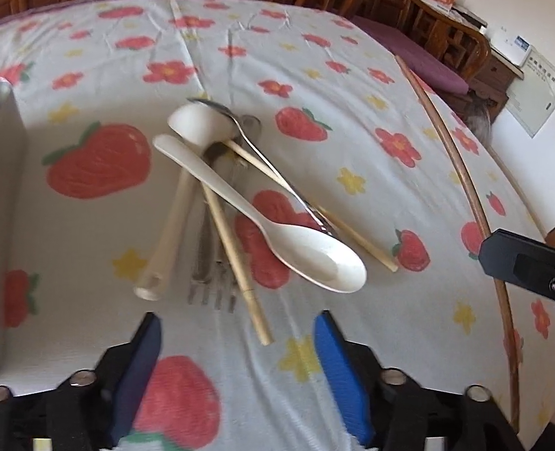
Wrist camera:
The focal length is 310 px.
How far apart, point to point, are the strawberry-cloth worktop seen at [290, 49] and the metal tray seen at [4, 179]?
374 mm
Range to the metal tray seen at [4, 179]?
133 mm
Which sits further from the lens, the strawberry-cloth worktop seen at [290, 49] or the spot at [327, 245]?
the strawberry-cloth worktop seen at [290, 49]
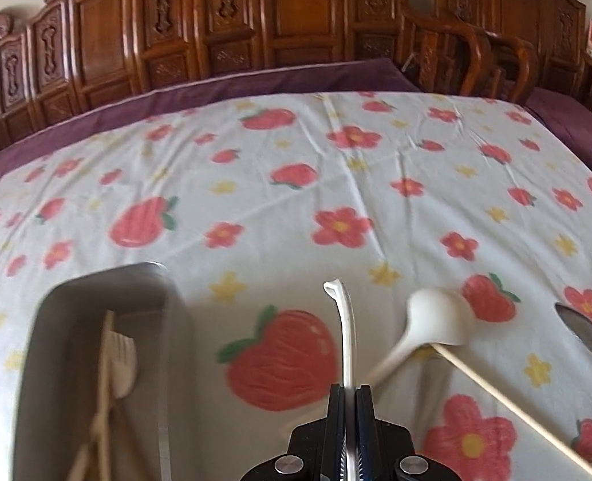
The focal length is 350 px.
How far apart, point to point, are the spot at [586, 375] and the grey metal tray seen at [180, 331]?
307 mm
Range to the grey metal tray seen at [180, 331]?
217 mm
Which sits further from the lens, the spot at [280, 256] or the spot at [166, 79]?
the spot at [166, 79]
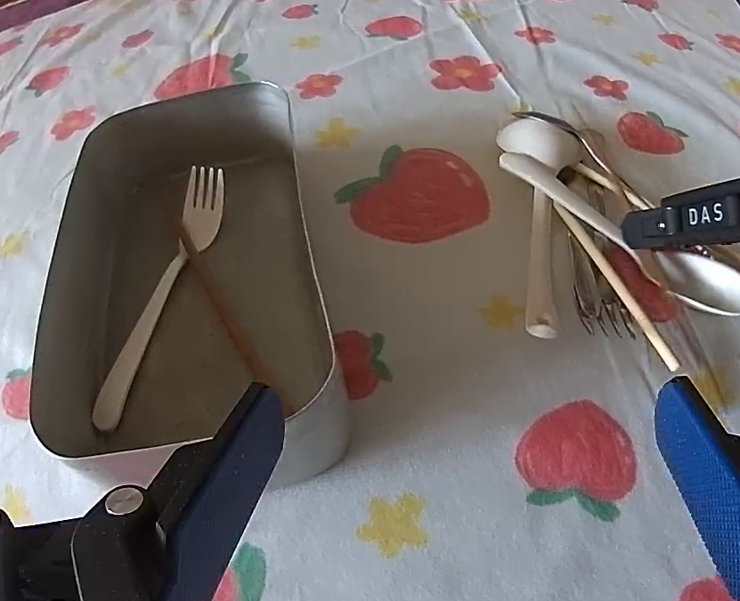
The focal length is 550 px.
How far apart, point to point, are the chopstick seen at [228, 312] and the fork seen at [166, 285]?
38 mm
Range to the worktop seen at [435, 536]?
192 mm
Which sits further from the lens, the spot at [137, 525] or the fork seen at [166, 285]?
the fork seen at [166, 285]
